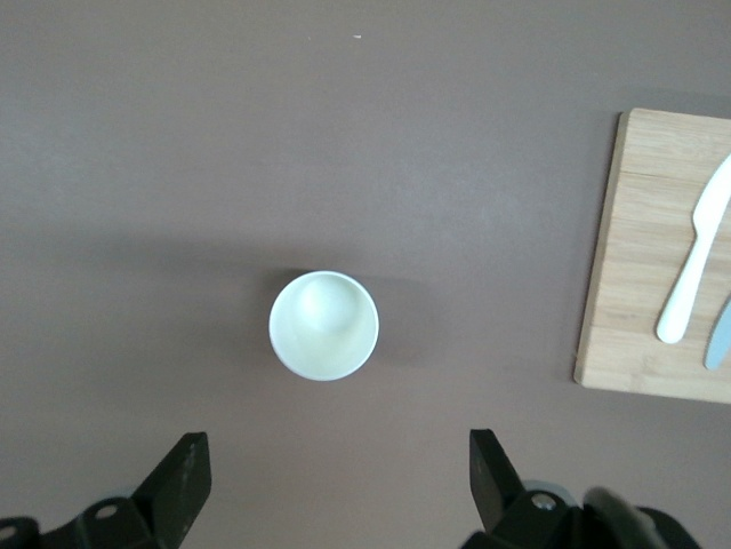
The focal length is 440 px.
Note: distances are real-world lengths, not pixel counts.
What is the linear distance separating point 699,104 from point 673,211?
3.66 inches

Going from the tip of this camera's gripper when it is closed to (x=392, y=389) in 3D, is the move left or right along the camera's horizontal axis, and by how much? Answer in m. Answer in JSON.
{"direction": "right", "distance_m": 0.032}

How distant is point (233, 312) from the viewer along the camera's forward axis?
0.383 meters

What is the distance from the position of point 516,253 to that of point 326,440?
237mm

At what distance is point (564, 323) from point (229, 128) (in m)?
0.333

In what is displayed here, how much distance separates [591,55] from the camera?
0.362 meters

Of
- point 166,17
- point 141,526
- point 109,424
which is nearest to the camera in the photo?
point 141,526

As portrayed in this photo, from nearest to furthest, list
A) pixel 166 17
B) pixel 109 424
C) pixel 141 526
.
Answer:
pixel 141 526 < pixel 166 17 < pixel 109 424

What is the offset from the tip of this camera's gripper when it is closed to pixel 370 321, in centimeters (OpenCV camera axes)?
(1.3, -2.6, 16.1)

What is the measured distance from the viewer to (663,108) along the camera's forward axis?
0.368 metres

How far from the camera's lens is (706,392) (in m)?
0.386

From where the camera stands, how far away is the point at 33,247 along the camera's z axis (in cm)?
37.3

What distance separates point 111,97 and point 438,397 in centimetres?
37.5

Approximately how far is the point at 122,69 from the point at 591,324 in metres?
0.445

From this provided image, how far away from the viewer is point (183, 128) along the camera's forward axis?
364 mm

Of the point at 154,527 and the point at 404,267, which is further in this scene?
the point at 404,267

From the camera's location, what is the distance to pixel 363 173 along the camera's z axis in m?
0.370

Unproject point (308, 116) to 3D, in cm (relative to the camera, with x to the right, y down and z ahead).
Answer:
(-4.9, -13.2, 36.4)

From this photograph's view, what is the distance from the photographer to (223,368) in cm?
38.8

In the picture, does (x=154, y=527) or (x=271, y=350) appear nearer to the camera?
(x=154, y=527)

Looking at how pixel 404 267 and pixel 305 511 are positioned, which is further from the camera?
pixel 305 511

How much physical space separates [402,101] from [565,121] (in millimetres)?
138

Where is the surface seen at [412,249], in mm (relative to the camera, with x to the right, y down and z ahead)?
(38, -23, 379)

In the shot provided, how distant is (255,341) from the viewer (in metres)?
0.386

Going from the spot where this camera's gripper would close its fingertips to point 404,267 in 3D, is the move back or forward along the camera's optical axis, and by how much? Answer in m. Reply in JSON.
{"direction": "forward", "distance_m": 0.217}

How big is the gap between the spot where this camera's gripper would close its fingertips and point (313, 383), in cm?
23.3

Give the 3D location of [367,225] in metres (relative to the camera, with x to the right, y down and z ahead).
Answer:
(-0.001, -0.043, 0.376)
